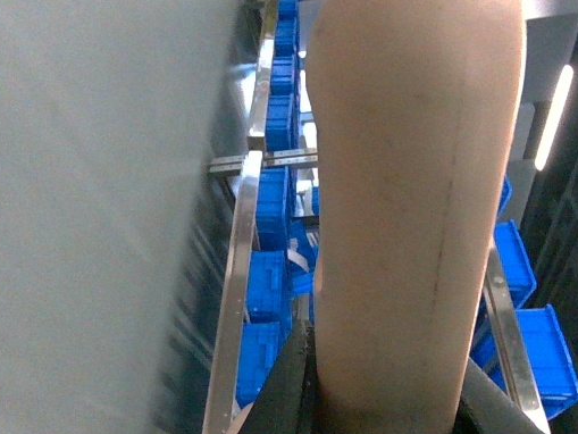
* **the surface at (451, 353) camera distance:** 6.6cm
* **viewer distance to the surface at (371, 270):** 6.2cm
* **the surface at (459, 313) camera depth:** 6.3cm
